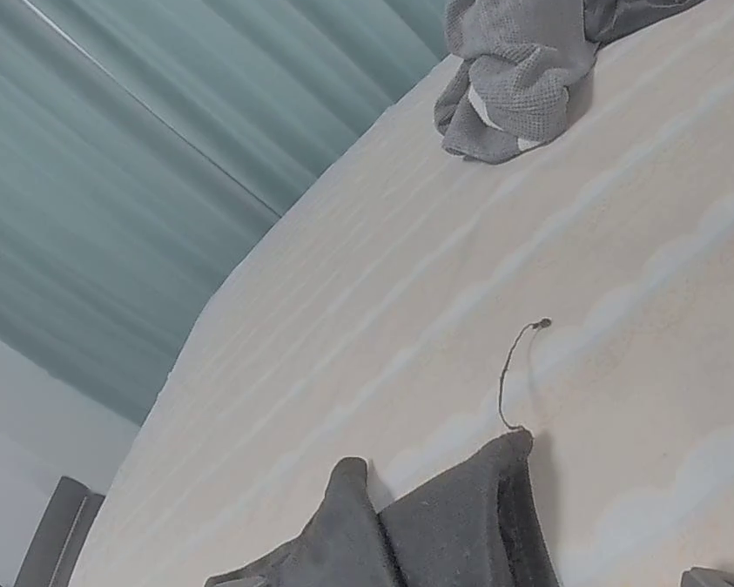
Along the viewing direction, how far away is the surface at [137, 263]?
Approximately 76.5 in.
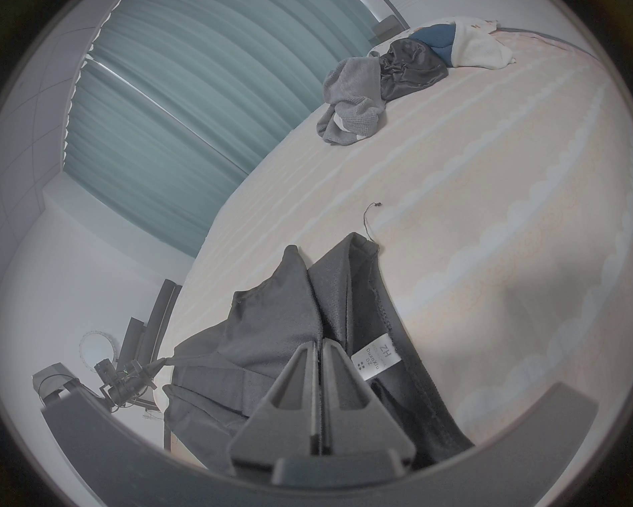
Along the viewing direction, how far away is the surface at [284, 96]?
Approximately 40.6 in.
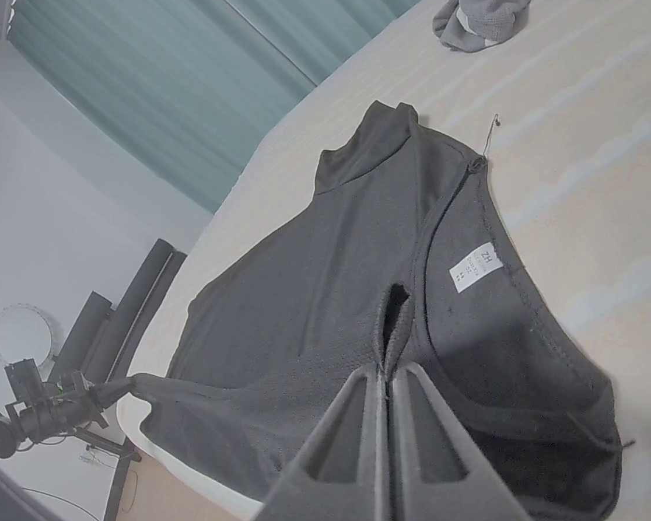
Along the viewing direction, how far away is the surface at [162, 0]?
Approximately 50.9 in.
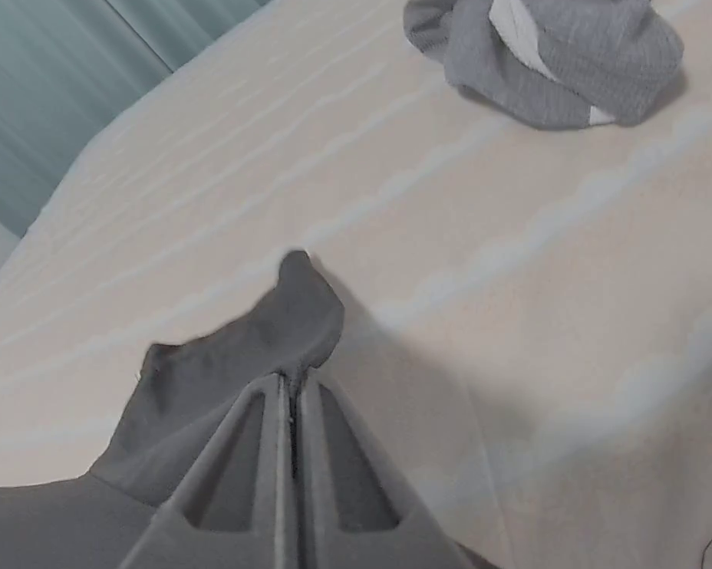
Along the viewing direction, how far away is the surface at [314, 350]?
Approximately 7.4 in.
